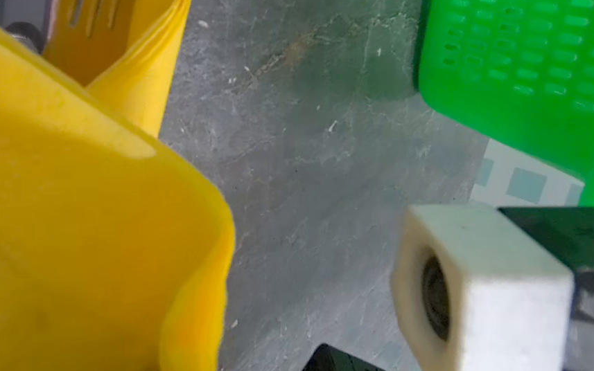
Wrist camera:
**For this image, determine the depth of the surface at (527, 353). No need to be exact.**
The surface at (527, 353) sits about 0.11 m away.

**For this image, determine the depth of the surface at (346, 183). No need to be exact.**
The surface at (346, 183) sits about 0.26 m away.

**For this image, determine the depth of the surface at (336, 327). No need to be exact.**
The surface at (336, 327) sits about 0.33 m away.

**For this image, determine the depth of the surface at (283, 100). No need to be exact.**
The surface at (283, 100) sits about 0.18 m away.

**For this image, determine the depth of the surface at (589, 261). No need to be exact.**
The surface at (589, 261) sits about 0.11 m away.

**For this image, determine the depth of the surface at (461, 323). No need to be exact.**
The surface at (461, 323) sits about 0.11 m away.

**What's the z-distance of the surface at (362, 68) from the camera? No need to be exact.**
Maybe 0.23 m.

